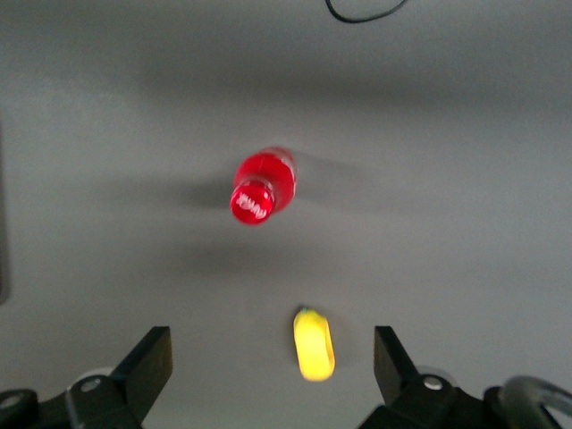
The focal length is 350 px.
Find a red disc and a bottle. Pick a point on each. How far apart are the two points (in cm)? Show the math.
Red disc: pixel (253, 198), depth: about 20.9 cm
Bottle: pixel (264, 178), depth: about 22.5 cm
Gap across the image: about 1.5 cm
Depth gap = 22.5 - 20.9 = 1.6 cm
Distance = sqrt(gap across the image^2 + depth gap^2) = sqrt(1.5^2 + 1.6^2) = 2.2 cm
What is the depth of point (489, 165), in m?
0.376
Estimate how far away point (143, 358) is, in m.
0.114
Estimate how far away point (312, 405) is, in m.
0.457
